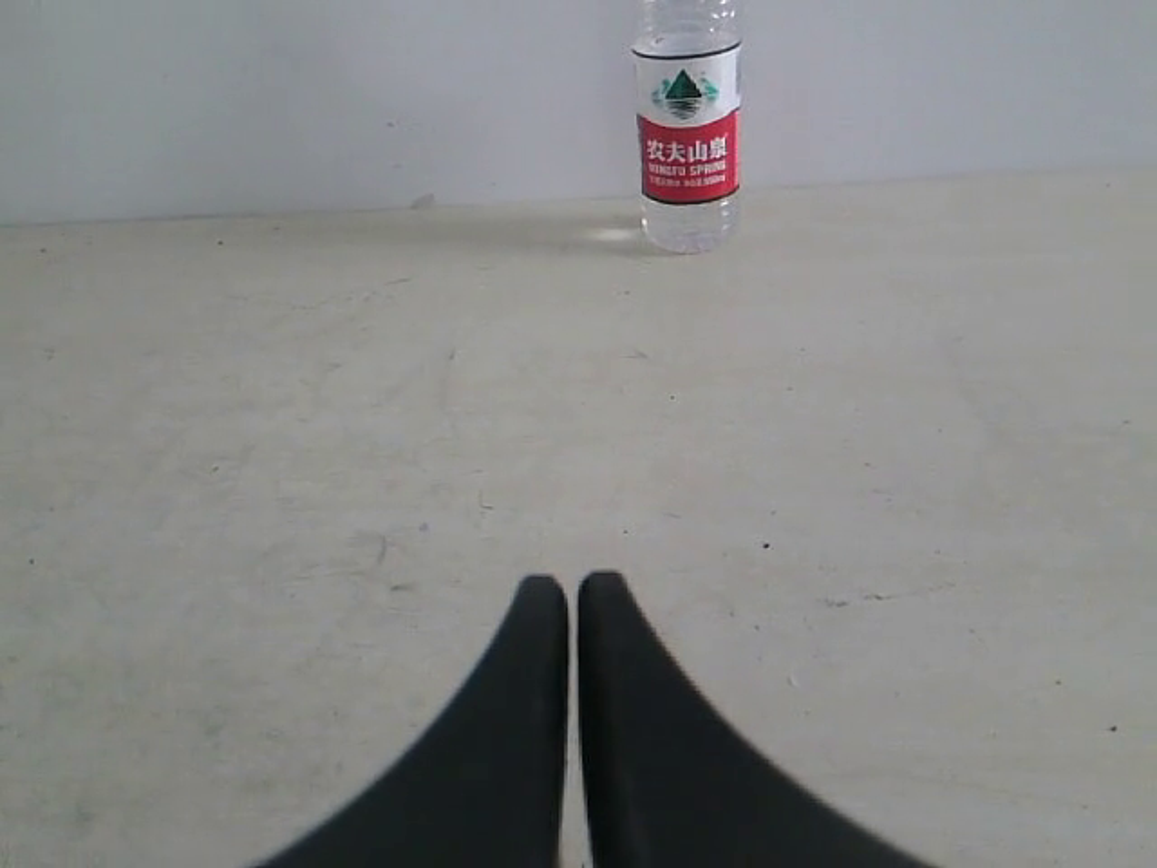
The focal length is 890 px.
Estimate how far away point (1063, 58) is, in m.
0.572
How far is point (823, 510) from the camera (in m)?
0.378
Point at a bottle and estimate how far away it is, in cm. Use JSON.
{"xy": [684, 49], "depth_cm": 50.8}
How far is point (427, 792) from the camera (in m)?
0.070
